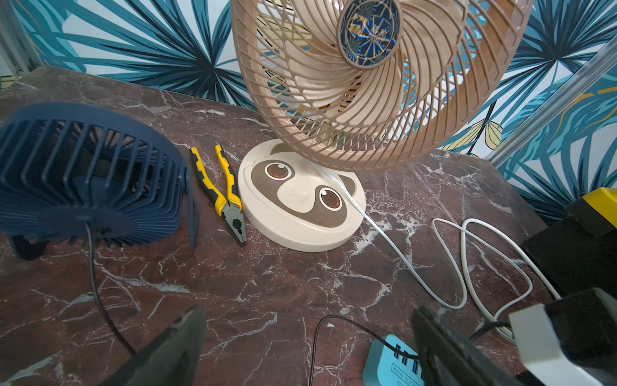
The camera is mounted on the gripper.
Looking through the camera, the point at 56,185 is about 0.148 m away.
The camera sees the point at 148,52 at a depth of 0.412 m.
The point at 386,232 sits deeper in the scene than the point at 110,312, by 0.169 m.
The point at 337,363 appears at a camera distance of 0.233 m.
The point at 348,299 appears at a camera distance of 0.280 m.
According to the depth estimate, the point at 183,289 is 0.233 m from the camera.
